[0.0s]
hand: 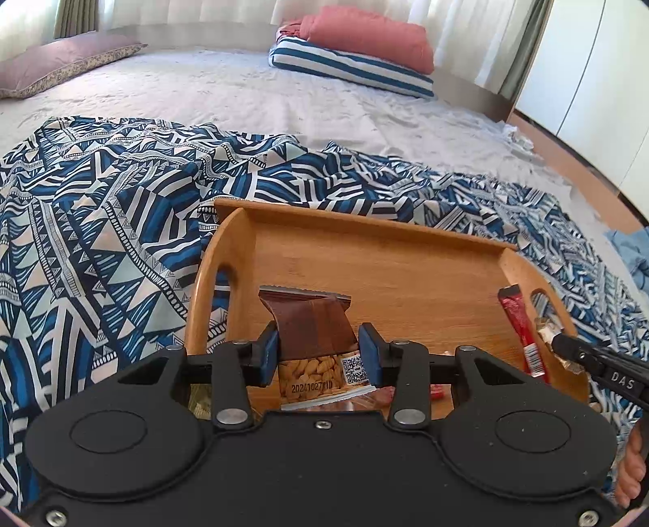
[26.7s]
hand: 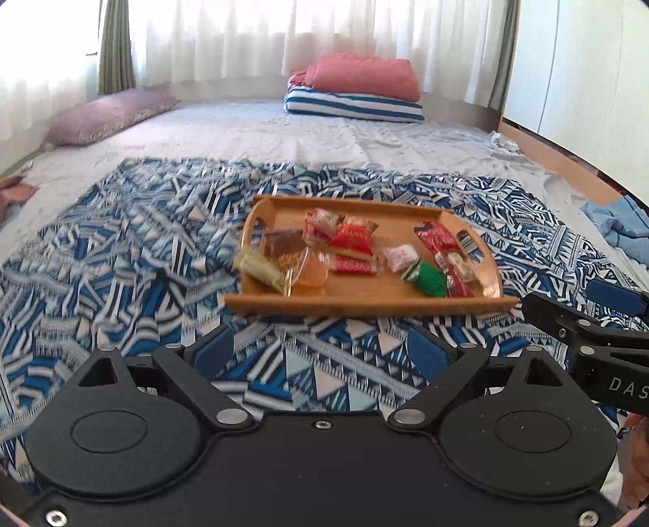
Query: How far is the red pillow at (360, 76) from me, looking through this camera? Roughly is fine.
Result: ~121 centimeters
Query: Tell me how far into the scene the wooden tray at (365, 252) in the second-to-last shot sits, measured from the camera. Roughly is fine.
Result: ~29 centimeters
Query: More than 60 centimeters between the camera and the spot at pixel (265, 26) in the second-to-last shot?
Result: yes
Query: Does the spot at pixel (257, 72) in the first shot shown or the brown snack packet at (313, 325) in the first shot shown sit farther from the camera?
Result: the spot at pixel (257, 72) in the first shot shown
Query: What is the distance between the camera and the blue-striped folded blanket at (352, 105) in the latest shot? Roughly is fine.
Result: ~122 centimeters
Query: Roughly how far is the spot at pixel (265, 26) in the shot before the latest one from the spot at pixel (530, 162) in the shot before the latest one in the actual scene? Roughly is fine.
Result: ~125 centimeters
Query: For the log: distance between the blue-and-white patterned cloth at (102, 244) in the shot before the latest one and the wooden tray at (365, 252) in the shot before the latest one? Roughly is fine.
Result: ~24 centimeters
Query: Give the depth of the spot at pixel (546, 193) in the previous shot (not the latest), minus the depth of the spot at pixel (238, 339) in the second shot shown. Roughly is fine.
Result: 28 centimeters
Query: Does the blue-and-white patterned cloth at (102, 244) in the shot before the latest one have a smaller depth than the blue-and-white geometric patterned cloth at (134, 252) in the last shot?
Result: yes
